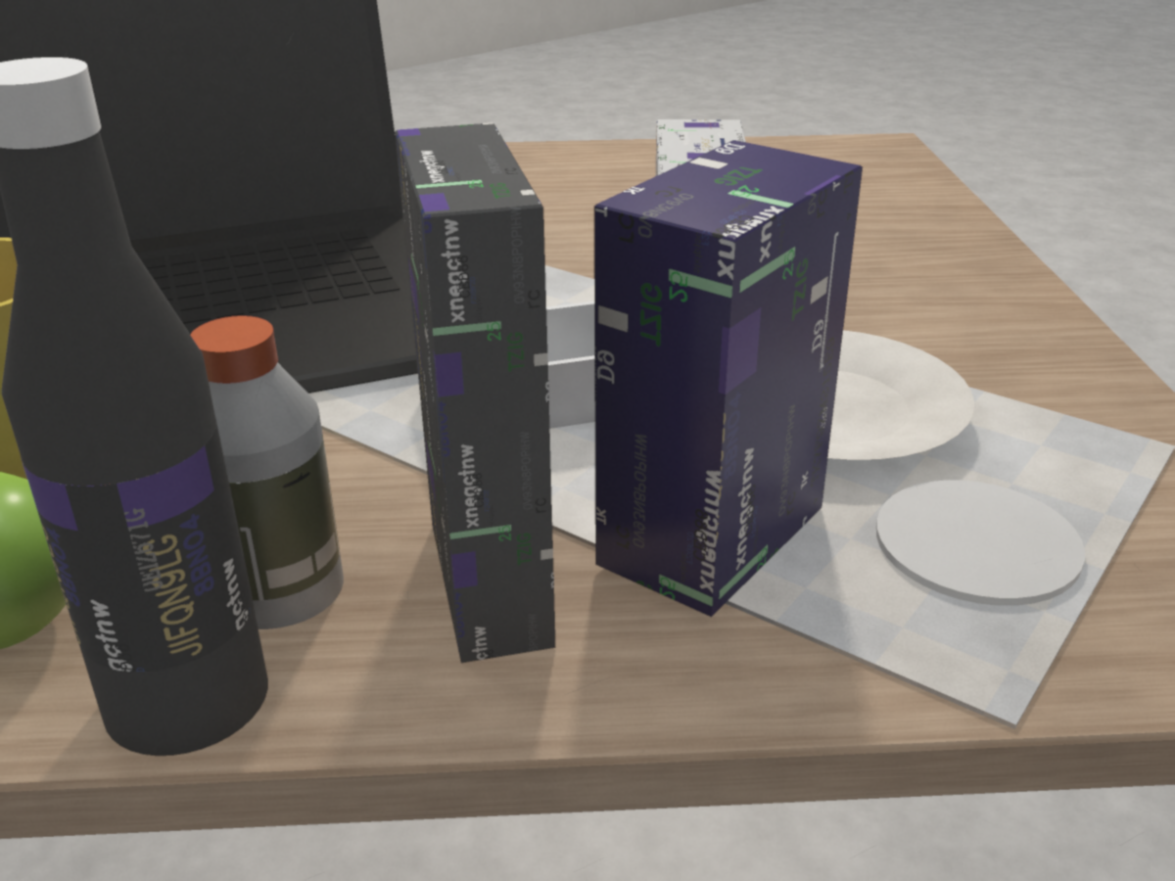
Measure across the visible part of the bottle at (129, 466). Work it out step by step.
True size ≈ 23.4 cm
Endpoints: (7, 62), (214, 743)
Size in the image = sqrt((214 - 7)^2 + (743 - 62)^2) = 712 px
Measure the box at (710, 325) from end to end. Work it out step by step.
True size ≈ 18.9 cm
Endpoints: (678, 601), (733, 140)
Size in the image = sqrt((733 - 678)^2 + (601 - 140)^2) = 464 px
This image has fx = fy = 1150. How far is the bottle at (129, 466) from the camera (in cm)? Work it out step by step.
Distance = focal length * true size / size in the image = 1150 * 23.4 / 712 = 37.8 cm
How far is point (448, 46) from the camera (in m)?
3.82
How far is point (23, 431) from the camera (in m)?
0.35
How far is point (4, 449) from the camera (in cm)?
49.5
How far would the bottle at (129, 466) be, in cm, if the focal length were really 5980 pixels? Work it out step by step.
Distance = focal length * true size / size in the image = 5980 * 23.4 / 712 = 196.5 cm
